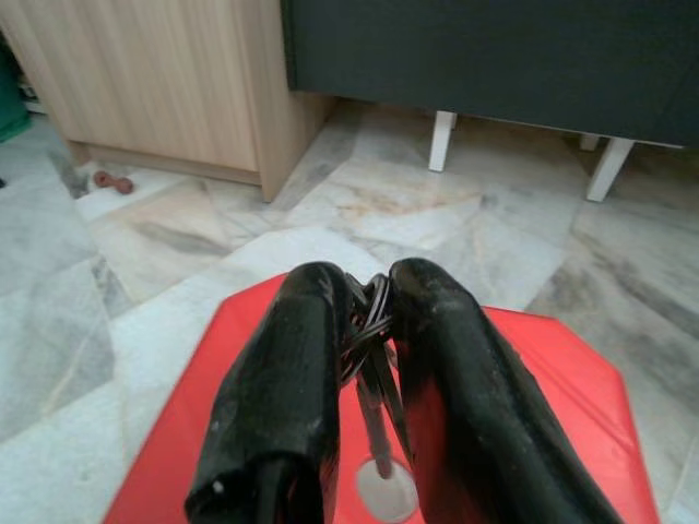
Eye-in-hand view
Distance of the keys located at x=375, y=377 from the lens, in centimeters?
9.2

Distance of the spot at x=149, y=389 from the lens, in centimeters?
73.1

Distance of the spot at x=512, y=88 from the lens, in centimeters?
88.6

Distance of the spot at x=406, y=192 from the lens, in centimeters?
109.0

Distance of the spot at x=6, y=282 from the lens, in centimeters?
88.1

